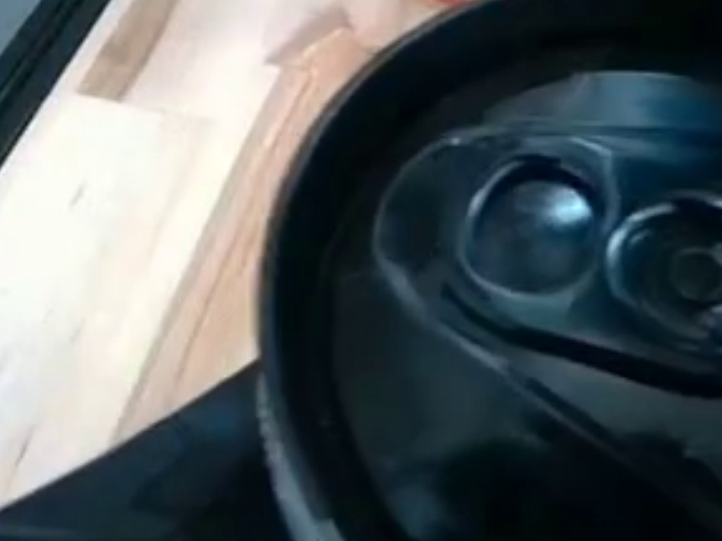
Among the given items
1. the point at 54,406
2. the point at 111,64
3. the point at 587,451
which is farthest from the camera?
the point at 111,64

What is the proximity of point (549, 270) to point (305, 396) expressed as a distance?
0.03m

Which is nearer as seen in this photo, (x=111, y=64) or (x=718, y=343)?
(x=718, y=343)

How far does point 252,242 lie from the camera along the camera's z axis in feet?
0.77

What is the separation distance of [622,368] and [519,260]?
0.01 metres

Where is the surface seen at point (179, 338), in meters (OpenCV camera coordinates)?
(-0.044, 0.017, 0.221)

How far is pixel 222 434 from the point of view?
7.6 cm

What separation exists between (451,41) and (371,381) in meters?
0.04

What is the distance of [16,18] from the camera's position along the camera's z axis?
1.45 m

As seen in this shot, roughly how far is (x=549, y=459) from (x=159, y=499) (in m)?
0.03

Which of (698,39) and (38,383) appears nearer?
(698,39)

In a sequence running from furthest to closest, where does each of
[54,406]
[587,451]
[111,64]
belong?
[111,64]
[54,406]
[587,451]

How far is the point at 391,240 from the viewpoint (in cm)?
8.0

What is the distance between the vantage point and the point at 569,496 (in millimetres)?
68

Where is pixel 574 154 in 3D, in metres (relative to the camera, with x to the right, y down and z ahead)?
(0.022, -0.012, 0.080)

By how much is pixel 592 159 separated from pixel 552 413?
0.087ft

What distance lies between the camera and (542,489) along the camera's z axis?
0.225 feet

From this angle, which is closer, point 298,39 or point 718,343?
point 718,343

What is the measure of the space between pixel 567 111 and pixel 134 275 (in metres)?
0.17

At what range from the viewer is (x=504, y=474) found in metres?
0.07

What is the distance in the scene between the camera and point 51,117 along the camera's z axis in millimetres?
260

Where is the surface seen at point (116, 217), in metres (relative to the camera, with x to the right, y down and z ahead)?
(-0.065, -0.015, 0.241)

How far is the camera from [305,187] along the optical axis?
0.08 meters
